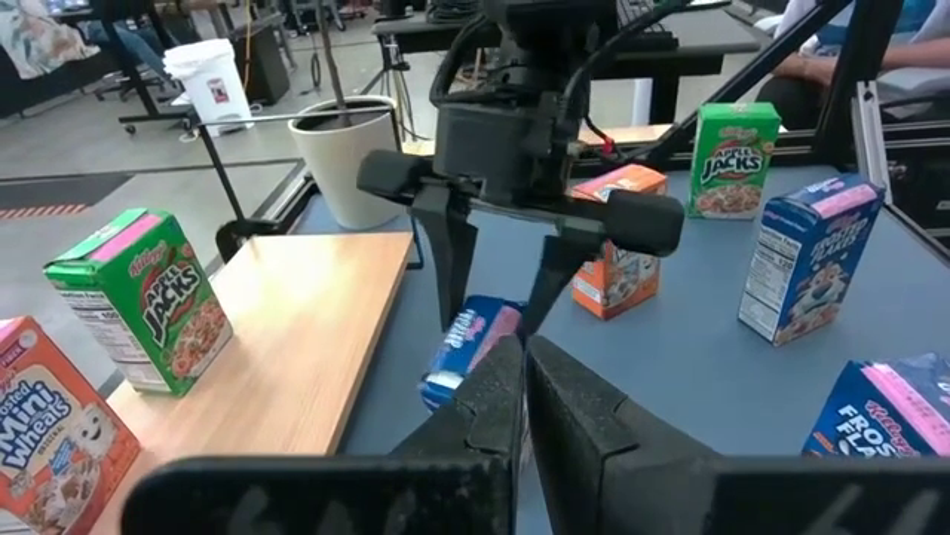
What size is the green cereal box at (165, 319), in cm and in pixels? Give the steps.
Actual size ≈ 12.4 cm
Endpoints: (98, 230), (202, 369)
Size in pixels = sqrt((202 - 98)^2 + (369 - 230)^2) = 174 px
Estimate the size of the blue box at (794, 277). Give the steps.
Actual size ≈ 13.6 cm
Endpoints: (769, 341), (834, 177)
Size in pixels = sqrt((834 - 769)^2 + (341 - 177)^2) = 176 px
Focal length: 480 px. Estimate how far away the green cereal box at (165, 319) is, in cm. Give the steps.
Depth = focal length * actual size / size in pixels = 480 * 12.4 / 174 = 34.2 cm
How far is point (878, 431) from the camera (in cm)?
22.1
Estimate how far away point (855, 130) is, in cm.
57.1
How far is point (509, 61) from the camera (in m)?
0.26
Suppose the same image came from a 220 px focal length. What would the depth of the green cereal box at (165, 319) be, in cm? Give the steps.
Depth = focal length * actual size / size in pixels = 220 * 12.4 / 174 = 15.7 cm
